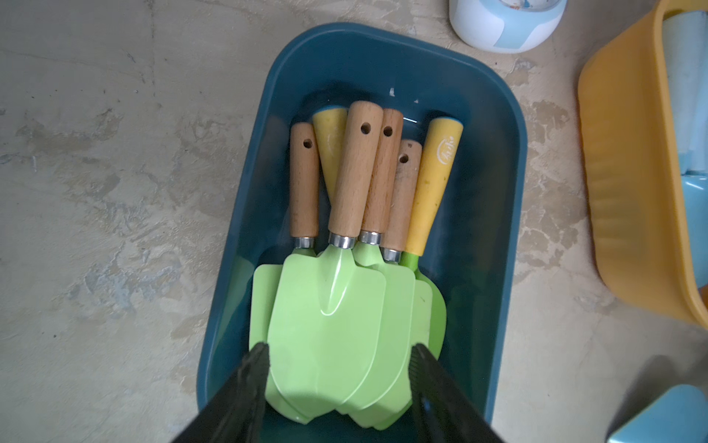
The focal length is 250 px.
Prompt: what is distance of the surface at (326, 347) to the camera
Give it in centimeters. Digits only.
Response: 16.2

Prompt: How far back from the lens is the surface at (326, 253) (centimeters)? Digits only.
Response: 16.8

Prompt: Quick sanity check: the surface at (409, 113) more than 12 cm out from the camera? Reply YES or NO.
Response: YES

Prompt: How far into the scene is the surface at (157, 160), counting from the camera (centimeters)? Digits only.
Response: 19.3

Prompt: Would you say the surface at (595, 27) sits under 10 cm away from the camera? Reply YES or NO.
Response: NO

